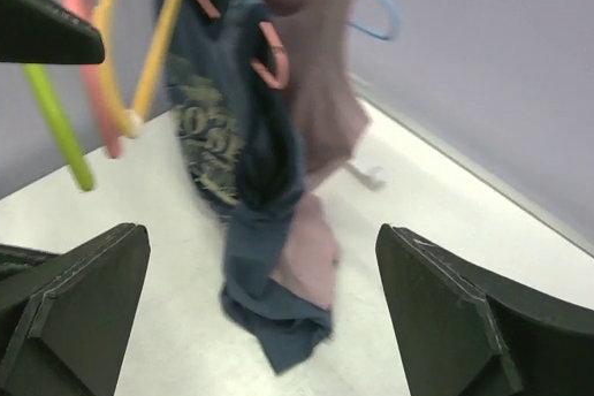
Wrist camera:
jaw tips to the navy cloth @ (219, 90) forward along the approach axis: 34.1 centimeters
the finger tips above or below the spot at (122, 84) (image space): below
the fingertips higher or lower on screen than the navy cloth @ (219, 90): lower
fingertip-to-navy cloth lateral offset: 4.7 centimeters to the left
